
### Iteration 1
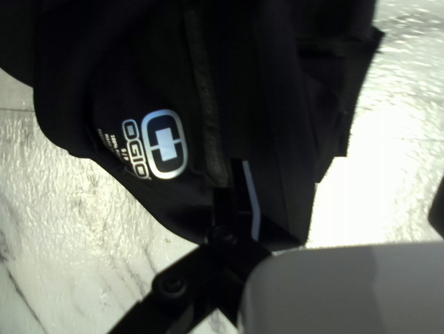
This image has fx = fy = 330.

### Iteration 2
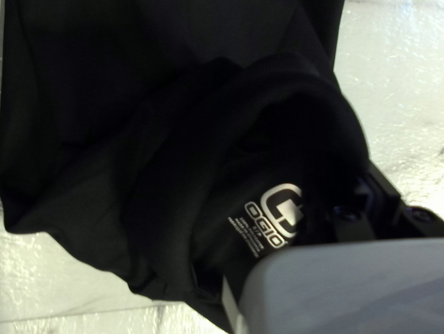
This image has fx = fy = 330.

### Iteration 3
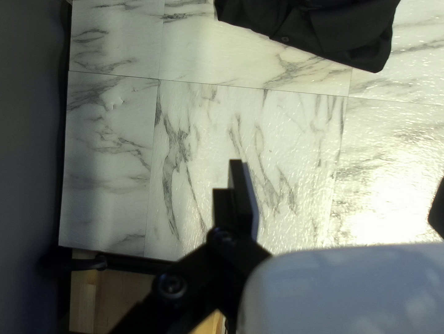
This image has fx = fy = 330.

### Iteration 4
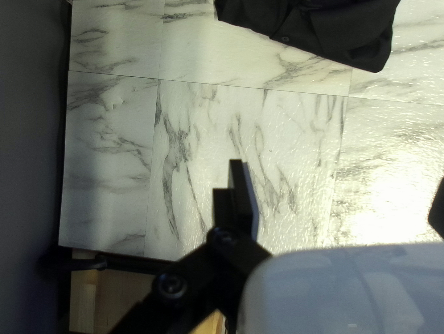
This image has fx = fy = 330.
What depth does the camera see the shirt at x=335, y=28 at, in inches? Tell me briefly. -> Depth: 19.9 inches.
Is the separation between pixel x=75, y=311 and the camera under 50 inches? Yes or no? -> Yes
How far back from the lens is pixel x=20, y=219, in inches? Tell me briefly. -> It's roughly 19.6 inches from the lens.
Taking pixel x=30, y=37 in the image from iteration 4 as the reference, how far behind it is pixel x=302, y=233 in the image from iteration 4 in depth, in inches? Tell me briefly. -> 3.7 inches more distance.
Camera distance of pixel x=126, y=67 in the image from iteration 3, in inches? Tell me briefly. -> 21.8 inches, roughly.
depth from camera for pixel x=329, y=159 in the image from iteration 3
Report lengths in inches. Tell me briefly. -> Roughly 21.9 inches from the viewpoint.
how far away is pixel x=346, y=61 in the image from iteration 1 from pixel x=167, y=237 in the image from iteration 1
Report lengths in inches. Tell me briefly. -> About 7.1 inches apart.
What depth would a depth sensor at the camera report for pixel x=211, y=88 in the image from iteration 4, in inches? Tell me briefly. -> Pixel x=211, y=88 in the image from iteration 4 sits about 21.7 inches away.
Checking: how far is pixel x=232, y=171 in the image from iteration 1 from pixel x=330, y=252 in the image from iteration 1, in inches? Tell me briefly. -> roughly 2.3 inches
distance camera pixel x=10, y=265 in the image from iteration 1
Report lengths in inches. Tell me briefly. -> Looks like 10.6 inches.
